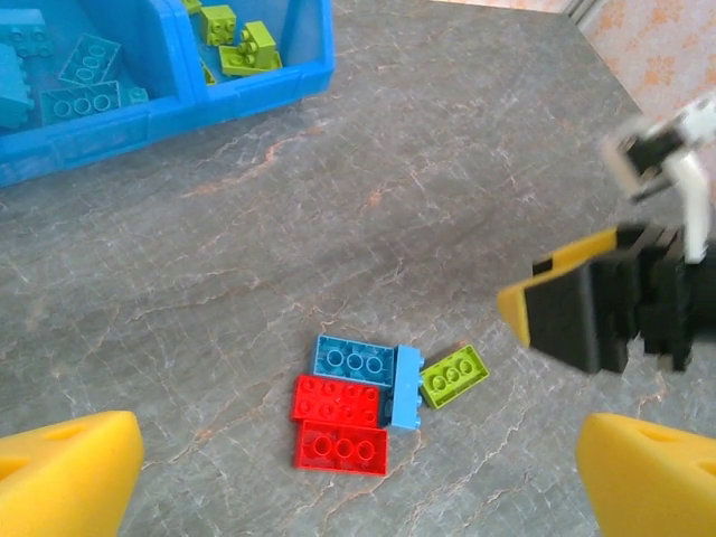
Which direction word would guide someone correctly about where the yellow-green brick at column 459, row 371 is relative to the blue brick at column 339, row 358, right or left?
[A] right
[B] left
[A] right
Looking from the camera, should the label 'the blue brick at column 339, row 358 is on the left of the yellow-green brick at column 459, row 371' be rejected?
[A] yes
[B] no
[B] no
